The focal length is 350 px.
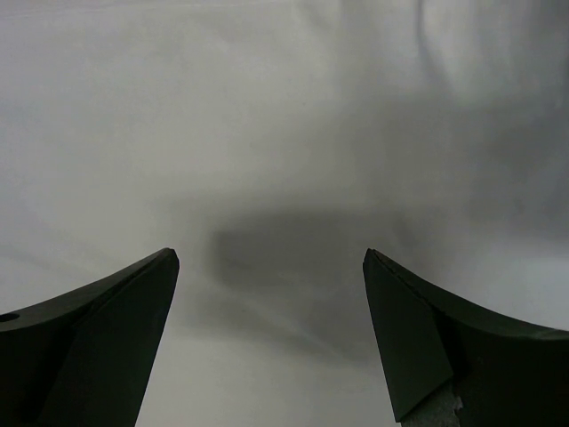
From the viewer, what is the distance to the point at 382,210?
6.56 inches

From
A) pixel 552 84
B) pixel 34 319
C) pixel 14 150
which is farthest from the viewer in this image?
pixel 14 150

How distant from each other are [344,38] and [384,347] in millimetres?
125

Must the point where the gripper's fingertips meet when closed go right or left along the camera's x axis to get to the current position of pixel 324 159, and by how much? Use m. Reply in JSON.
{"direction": "right", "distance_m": 0.025}

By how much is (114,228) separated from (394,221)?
146 mm

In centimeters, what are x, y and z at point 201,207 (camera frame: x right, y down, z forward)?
(-4.3, -0.6, 17.8)

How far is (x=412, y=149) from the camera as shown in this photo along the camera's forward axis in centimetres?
15.7

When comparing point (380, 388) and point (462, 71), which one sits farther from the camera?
point (380, 388)

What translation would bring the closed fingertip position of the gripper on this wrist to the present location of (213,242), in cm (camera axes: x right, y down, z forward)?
(-3.1, -0.4, 3.3)

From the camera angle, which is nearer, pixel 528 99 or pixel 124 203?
pixel 528 99

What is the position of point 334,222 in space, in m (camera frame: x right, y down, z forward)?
(0.024, 0.002, 0.171)

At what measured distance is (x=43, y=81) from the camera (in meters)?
0.169

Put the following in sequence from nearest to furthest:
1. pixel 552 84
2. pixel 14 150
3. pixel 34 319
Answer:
pixel 34 319, pixel 552 84, pixel 14 150

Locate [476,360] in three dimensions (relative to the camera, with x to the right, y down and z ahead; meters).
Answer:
(0.036, 0.026, 0.064)

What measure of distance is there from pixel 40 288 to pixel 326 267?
0.169 metres

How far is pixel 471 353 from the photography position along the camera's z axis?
6.6 centimetres

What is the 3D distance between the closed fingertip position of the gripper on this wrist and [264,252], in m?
0.031

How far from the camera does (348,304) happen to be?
7.21 inches

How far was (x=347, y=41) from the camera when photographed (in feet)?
0.484

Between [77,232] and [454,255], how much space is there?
0.651 ft

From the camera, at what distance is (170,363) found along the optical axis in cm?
20.9

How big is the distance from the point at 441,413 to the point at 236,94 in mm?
142

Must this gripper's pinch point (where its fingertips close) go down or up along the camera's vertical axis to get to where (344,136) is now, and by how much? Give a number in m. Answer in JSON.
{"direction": "up", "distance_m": 0.054}

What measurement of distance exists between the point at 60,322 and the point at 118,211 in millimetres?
121

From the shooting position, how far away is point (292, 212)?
0.172m

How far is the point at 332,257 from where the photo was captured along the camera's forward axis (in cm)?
17.7
